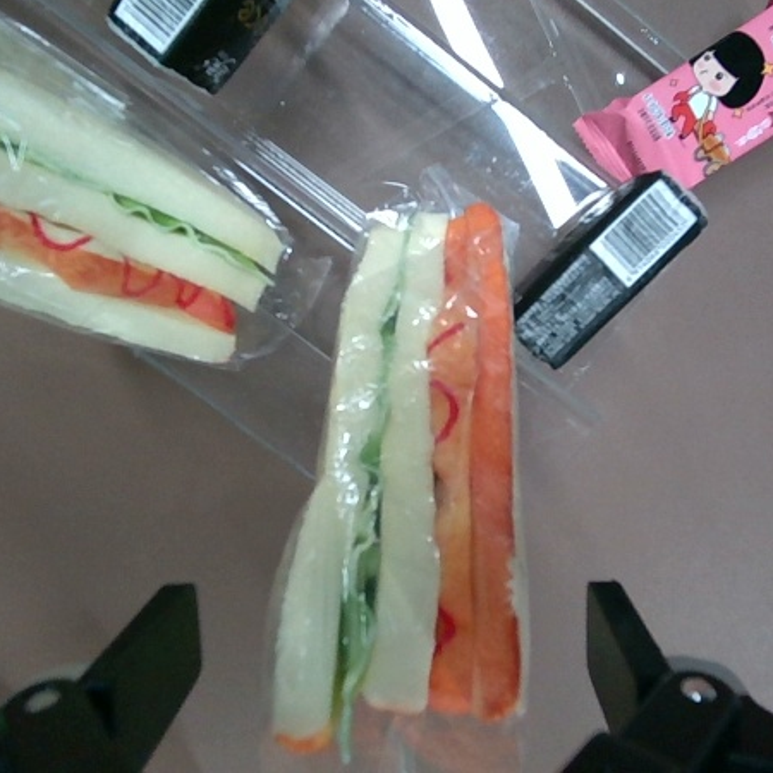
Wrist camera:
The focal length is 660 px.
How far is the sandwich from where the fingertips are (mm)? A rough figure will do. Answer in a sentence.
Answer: It measures 24 millimetres.
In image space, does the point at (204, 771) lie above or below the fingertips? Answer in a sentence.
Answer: The point at (204, 771) appears below the fingertips in the camera image.
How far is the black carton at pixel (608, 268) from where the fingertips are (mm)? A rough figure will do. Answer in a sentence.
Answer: It measures 129 millimetres.
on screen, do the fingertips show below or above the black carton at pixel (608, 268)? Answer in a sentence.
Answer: In the picture, the fingertips are below the black carton at pixel (608, 268).
